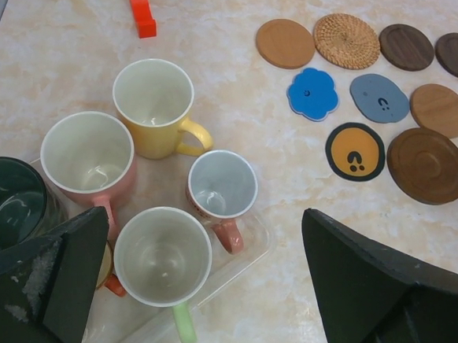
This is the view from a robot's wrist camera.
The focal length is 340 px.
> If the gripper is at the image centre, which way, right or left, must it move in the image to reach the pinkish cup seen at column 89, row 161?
left
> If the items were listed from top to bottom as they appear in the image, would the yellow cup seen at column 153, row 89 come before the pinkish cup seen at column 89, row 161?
yes
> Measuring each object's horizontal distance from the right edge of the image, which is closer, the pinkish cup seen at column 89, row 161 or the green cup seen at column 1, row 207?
the pinkish cup
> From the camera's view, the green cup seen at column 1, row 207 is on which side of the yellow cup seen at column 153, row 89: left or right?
left
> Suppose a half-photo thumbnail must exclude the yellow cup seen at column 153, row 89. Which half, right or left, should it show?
right
